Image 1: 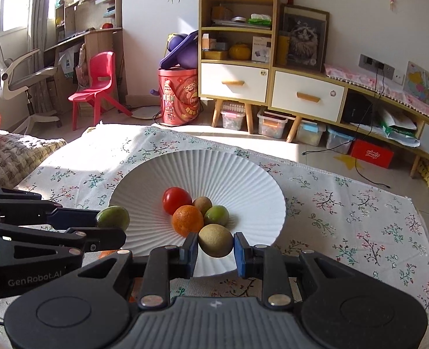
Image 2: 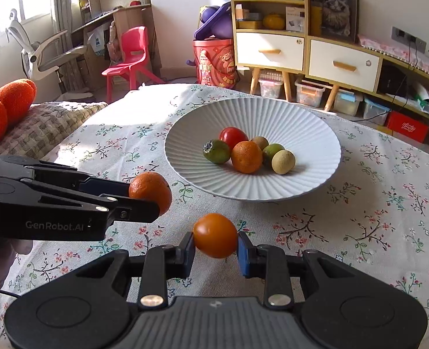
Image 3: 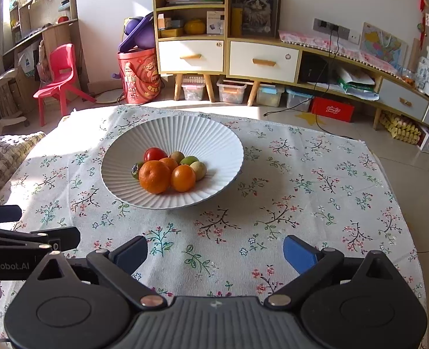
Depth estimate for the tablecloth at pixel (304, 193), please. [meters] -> 0.310 metres
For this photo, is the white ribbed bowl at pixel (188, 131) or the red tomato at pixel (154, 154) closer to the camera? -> the red tomato
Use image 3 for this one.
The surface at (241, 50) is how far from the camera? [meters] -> 0.987 metres
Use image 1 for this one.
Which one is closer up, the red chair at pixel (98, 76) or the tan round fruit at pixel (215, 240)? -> the tan round fruit
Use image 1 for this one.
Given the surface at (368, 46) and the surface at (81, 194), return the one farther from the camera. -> the surface at (368, 46)
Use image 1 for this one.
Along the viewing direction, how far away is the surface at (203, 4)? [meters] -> 0.875 metres
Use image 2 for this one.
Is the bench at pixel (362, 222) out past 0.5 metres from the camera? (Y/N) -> N
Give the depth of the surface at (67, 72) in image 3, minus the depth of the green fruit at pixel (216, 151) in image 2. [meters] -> 0.904 metres
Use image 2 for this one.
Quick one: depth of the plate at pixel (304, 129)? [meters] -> 0.273 metres
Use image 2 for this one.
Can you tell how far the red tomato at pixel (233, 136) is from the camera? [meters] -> 0.261 metres
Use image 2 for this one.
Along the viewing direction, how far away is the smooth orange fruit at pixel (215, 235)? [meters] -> 0.130 metres
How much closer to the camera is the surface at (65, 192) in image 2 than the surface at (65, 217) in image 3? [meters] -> 0.156 metres
